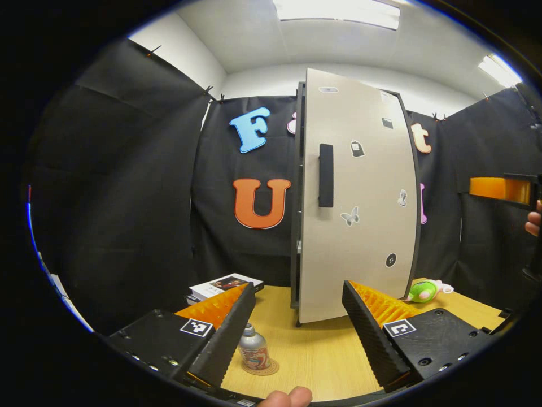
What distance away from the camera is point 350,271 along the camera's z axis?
13.46 inches

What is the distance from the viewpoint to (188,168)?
0.92 metres

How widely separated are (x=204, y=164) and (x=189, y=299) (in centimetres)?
77.9

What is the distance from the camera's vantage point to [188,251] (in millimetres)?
896

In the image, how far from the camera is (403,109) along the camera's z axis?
40.9 cm

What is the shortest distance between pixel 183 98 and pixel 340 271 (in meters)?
1.22

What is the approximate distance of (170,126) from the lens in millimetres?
797

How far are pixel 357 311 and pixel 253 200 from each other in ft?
2.86

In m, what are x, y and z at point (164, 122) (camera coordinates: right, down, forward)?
(-0.606, -0.481, 0.761)

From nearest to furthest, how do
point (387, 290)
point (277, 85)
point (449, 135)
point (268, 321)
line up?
point (387, 290) < point (268, 321) < point (449, 135) < point (277, 85)

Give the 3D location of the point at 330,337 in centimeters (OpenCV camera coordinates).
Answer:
(16.1, 48.9, 40.0)

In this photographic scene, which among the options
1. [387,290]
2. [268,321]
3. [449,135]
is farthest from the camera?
[449,135]

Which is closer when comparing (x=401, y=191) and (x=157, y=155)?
(x=401, y=191)

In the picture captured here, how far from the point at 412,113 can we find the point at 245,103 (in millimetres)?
1210

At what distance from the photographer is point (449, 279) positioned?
635 mm

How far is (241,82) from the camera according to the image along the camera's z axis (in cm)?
136.8

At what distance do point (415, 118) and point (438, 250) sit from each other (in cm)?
105.8

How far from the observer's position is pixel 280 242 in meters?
0.89

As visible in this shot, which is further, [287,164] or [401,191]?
[287,164]

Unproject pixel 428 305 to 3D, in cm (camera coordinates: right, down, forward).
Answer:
(57.5, 45.7, 37.8)

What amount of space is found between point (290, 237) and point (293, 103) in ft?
3.17

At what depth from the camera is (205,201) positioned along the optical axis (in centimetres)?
95.5

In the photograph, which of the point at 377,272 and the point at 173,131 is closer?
the point at 377,272
